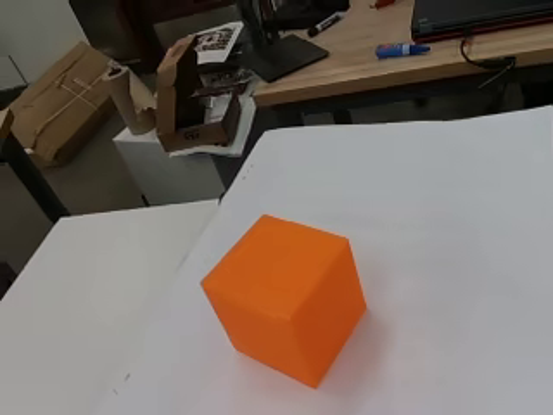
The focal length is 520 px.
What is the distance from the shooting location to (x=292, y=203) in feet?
1.130

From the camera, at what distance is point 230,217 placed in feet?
1.157

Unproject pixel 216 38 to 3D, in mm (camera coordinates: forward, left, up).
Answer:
(1703, 201, 546)

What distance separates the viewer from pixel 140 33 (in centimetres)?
347.9

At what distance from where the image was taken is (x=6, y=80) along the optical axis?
372.6 centimetres

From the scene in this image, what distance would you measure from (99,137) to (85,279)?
8.269 ft

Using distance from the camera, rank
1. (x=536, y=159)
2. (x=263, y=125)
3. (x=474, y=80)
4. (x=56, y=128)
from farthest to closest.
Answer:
(x=56, y=128)
(x=263, y=125)
(x=474, y=80)
(x=536, y=159)

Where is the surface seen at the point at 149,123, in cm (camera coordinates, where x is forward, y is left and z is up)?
(158.5, 39.0, 25.3)

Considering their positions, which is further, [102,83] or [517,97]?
[102,83]

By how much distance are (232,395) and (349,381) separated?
2.18 inches

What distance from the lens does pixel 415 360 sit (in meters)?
0.232

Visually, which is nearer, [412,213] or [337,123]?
[412,213]

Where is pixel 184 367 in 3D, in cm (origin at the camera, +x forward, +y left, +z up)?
(26.6, 4.8, -8.1)

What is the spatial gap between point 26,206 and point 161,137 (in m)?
1.400

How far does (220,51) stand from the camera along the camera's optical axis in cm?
162.7

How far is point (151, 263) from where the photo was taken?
24.12 inches

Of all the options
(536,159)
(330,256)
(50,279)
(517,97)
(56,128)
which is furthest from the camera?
(56,128)

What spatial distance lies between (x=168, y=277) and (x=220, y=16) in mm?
3045

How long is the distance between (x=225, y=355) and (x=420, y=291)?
0.336 feet

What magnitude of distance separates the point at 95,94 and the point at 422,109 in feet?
6.494

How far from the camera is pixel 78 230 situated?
2.341ft

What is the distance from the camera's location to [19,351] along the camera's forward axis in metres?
0.566

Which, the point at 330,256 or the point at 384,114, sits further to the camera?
the point at 384,114
